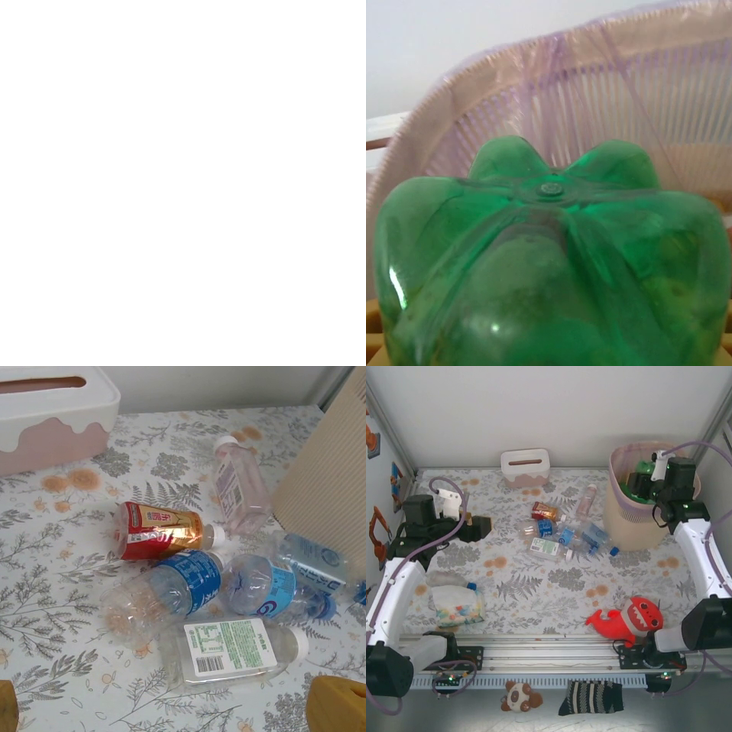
Question: how much distance between gripper fingers and the white box at (25, 400)
Answer: It measures 40.2 cm.

